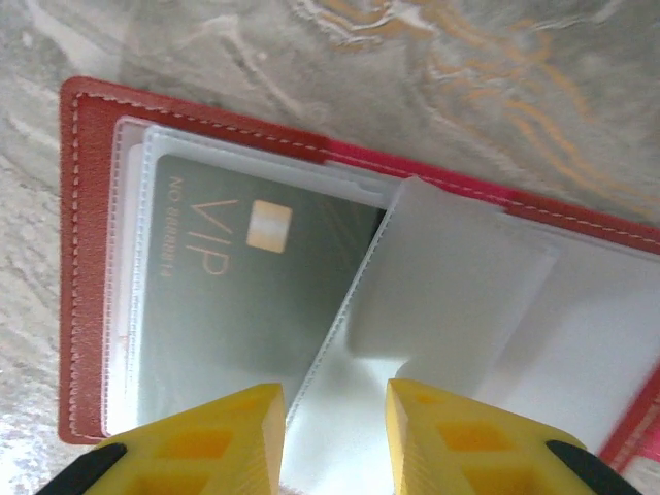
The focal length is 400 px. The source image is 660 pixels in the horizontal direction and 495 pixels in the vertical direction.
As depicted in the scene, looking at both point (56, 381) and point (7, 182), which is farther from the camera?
point (56, 381)

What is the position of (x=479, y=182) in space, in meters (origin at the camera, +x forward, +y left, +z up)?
(0.090, -0.033, 0.015)

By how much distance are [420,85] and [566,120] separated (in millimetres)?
33

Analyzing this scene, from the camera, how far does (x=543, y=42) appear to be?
8.2cm

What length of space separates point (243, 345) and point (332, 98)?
0.210 feet

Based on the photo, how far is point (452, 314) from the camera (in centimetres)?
9.7

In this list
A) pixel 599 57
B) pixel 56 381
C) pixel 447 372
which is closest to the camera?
pixel 599 57

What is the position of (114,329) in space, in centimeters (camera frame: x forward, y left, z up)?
(10.6, 5.7, -2.2)

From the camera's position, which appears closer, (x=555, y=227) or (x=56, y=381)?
(x=555, y=227)

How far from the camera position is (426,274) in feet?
0.308

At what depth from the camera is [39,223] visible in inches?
4.15

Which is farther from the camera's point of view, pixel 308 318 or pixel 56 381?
pixel 56 381

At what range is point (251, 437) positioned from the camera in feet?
0.216

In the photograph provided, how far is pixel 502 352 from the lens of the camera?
10.1 cm

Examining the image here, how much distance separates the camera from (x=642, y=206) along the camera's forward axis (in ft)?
0.302

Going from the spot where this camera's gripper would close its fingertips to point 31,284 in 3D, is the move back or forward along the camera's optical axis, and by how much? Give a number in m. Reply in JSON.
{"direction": "forward", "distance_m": 0.019}

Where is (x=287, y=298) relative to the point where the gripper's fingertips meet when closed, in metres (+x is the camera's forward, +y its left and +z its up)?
(0.004, 0.012, 0.023)

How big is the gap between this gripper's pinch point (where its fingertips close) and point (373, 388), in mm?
16

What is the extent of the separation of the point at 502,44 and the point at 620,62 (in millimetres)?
24

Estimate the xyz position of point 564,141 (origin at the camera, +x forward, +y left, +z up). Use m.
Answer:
(0.089, -0.052, 0.024)

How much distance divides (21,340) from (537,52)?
0.156m

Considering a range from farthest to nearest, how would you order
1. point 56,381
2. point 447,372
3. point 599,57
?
point 56,381
point 447,372
point 599,57

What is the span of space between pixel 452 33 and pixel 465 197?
1.35 inches

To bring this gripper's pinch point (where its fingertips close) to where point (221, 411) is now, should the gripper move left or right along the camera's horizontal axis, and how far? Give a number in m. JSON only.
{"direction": "left", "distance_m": 0.022}

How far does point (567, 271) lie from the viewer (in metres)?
0.092

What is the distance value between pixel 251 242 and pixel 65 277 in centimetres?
5.0

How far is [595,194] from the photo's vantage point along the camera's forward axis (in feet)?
0.302
